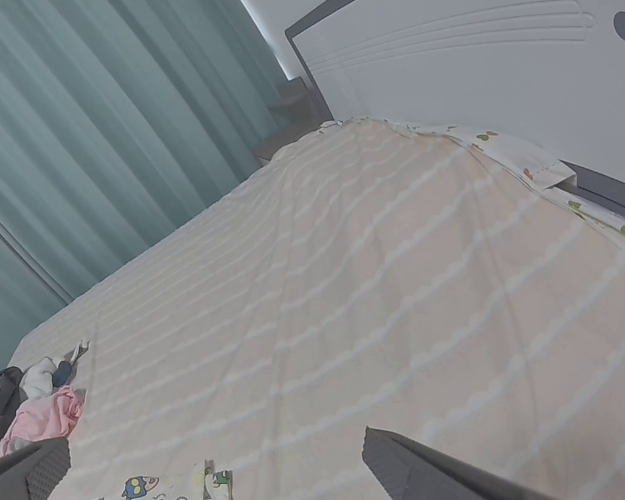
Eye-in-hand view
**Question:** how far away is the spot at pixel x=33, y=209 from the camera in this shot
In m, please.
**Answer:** 1.219 meters.

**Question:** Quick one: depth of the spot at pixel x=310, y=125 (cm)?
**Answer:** 148.5 centimeters.

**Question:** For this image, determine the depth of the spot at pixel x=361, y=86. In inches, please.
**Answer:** 39.8 inches.

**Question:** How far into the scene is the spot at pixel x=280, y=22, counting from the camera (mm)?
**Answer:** 1190 millimeters.

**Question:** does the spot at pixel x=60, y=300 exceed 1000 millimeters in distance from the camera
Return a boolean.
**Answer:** True

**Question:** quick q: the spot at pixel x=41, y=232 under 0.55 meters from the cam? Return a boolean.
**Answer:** False

